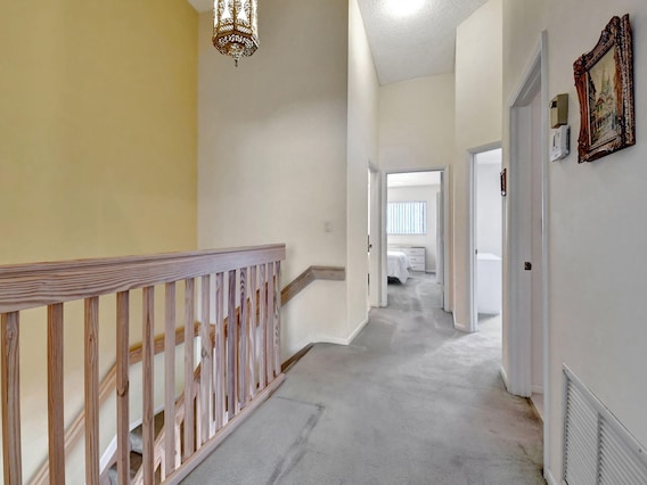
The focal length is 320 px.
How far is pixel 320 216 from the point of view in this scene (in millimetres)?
3061

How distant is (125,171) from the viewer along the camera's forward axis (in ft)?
8.60

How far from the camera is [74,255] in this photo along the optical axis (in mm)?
2236

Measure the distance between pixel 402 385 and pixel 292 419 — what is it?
2.79ft

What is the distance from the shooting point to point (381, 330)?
3485 millimetres

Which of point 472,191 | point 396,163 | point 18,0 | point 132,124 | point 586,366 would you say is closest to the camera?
point 586,366

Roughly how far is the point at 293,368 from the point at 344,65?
267 cm

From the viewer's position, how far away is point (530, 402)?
2043 mm

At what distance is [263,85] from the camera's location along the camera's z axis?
322 cm

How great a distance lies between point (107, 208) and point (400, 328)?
9.92 feet

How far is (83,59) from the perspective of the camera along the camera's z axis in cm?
225

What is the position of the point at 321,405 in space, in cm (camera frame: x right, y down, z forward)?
(-1, 100, 197)

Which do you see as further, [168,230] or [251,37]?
[168,230]

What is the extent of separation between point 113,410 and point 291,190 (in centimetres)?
243

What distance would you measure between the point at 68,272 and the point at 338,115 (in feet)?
8.48

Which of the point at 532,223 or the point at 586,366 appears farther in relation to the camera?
the point at 532,223

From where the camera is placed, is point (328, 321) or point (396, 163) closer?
point (328, 321)

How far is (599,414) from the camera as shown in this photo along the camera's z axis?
38.4 inches

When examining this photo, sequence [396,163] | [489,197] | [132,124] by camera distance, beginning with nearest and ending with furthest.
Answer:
[132,124] → [396,163] → [489,197]

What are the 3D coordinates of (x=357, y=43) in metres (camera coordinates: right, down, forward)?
(0.33, -1.99, 3.26)

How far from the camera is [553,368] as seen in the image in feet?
4.50

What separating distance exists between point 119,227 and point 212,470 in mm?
2008

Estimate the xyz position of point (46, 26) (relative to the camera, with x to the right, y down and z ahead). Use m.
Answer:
(-1.81, -1.40, 2.02)
